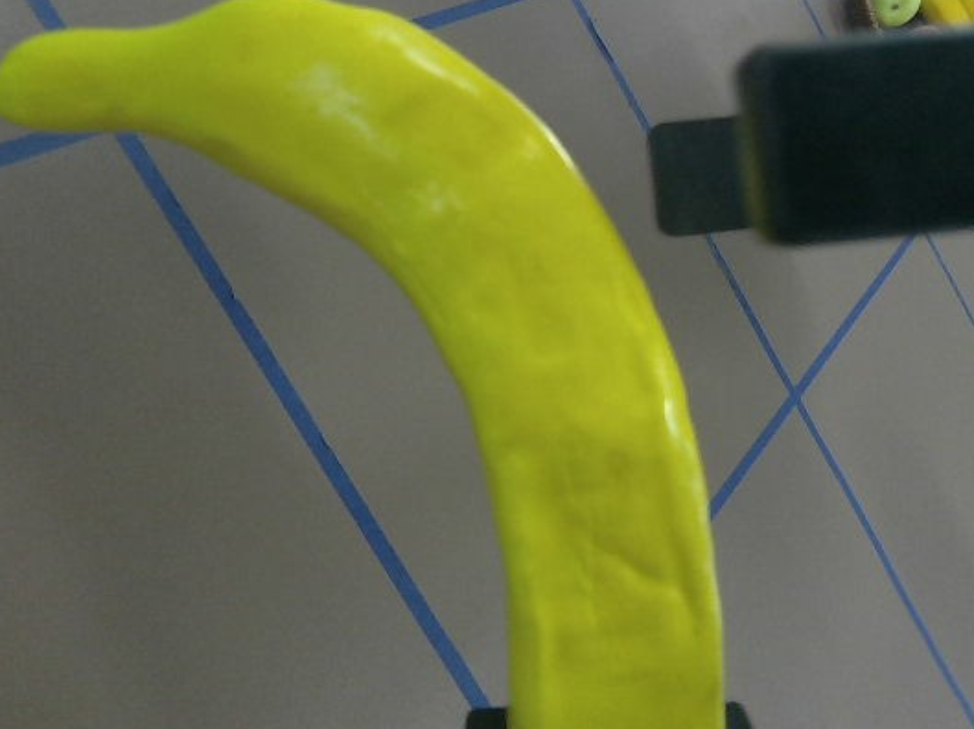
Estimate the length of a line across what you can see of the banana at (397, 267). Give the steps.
Real size ≈ 13.1 cm
Opposite edges: (187, 18), (721, 652)
Size in pixels = sqrt((721 - 187)^2 + (652 - 18)^2) = 829 px
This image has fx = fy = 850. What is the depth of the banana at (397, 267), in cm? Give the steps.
Distance = focal length * real size / size in pixels = 850 * 13.1 / 829 = 13.4 cm
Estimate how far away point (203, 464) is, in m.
0.397
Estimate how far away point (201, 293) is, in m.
0.420
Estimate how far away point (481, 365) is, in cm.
13.3
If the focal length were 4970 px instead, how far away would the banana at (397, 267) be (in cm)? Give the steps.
Distance = focal length * real size / size in pixels = 4970 * 13.1 / 829 = 78.5 cm
